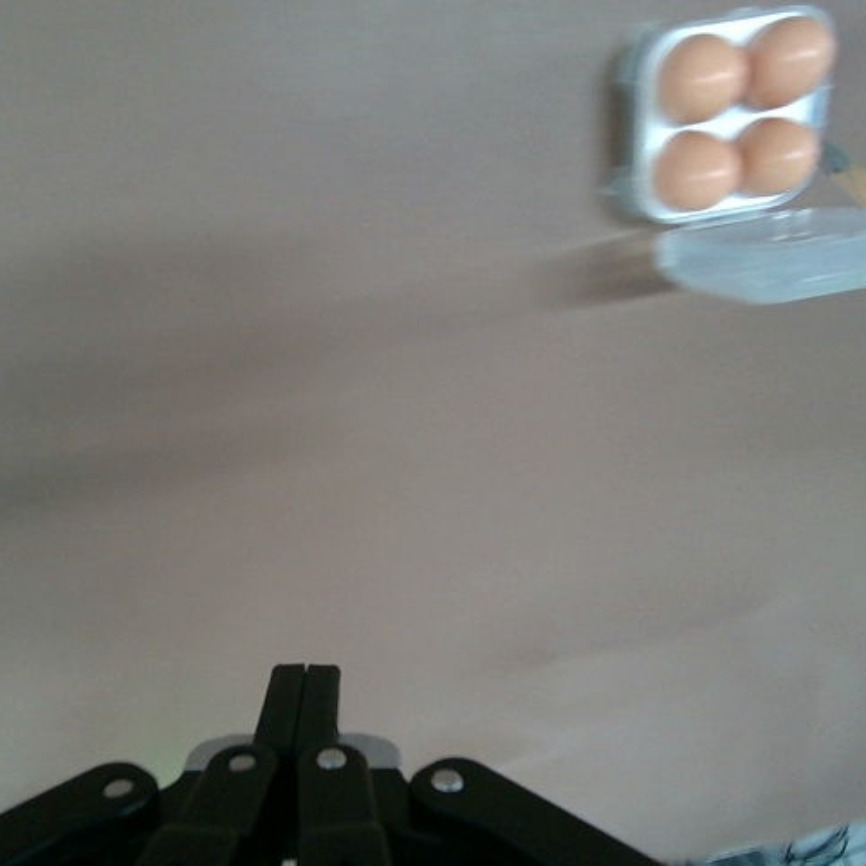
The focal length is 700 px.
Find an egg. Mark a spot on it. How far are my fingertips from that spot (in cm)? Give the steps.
Where the fingertips would meet: at (306, 705), depth ≈ 16.4 cm
Egg: at (702, 76), depth ≈ 34.8 cm
Ahead = object depth - fingertip depth = 34.8 - 16.4 = 18.4 cm
Right of the fingertips ≈ 18.7 cm
Down from the fingertips ≈ -24.5 cm
Straight-line distance = sqrt(ahead^2 + right^2 + down^2) = sqrt(18.4^2 + 18.7^2 + (-24.5)^2) = 35.9 cm
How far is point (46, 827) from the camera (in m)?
0.099
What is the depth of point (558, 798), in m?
0.660
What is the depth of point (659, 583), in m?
0.560
